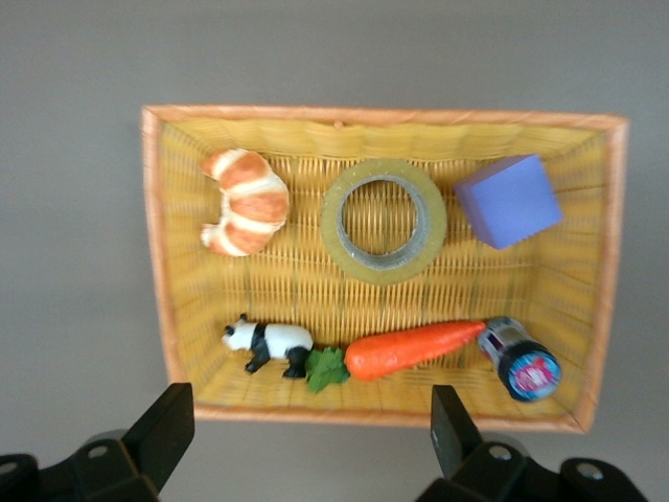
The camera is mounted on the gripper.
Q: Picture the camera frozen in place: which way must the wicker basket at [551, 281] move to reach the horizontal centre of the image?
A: left
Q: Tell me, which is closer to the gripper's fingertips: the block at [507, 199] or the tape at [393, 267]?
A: tape
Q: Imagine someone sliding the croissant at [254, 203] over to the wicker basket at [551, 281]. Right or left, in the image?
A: right
